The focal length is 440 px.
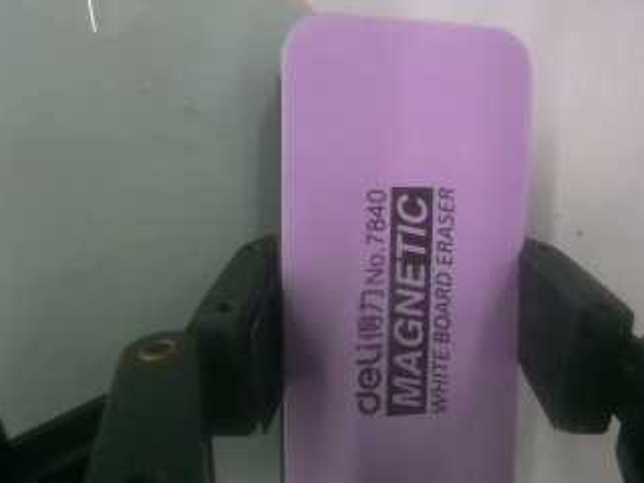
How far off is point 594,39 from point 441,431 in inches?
5.32

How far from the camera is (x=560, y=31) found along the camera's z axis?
14.1 centimetres

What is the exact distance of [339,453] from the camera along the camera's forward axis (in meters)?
0.078

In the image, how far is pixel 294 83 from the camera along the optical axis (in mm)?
77

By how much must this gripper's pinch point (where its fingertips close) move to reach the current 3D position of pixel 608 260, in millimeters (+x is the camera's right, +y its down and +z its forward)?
(66, -2, 9)

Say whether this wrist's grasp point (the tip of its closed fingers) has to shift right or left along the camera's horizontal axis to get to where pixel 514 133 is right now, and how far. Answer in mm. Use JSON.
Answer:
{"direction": "right", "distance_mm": 19}

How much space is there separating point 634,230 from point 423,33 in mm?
92

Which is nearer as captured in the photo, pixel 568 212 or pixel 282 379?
pixel 282 379

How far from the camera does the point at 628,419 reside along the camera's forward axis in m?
0.060

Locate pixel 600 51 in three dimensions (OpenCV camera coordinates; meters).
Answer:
(0.091, -0.062, 0.136)

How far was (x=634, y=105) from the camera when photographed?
0.421 ft

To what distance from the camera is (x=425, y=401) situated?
79 millimetres

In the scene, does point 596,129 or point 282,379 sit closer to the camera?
point 282,379

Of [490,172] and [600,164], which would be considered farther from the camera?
[600,164]

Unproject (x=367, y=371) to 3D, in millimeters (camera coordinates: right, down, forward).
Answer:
(8, 23, 78)

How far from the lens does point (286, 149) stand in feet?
0.253

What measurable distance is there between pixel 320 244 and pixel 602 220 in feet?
0.317

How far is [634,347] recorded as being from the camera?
0.062m

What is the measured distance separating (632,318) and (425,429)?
0.040 meters

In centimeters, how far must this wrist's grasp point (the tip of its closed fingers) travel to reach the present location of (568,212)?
6.2

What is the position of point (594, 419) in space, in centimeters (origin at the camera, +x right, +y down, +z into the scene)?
(4.4, 2.8, 6.6)

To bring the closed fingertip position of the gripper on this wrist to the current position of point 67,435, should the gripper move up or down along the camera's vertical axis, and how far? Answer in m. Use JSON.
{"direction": "down", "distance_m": 0.020}

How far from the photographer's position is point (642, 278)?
118 millimetres

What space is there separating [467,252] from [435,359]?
0.068 ft

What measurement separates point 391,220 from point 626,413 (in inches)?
1.87
